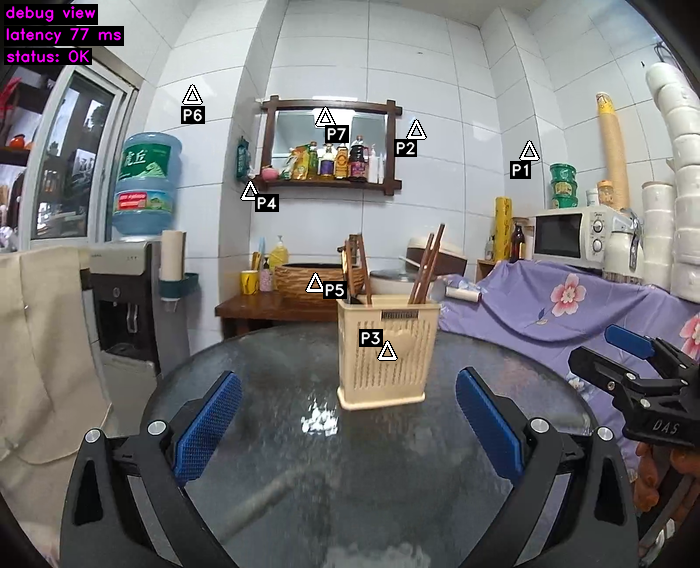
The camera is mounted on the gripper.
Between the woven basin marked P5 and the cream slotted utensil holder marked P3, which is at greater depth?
Looks like the woven basin.
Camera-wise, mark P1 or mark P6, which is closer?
Should be mark P6.
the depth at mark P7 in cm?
Estimated at 125.7 cm.
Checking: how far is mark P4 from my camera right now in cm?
Roughly 127.1 cm from the viewpoint.
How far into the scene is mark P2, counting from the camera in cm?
Approximately 130.0 cm.
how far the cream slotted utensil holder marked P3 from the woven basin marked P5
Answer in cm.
Straight line: 65.0 cm.
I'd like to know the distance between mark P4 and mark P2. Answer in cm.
99.0 cm or so.
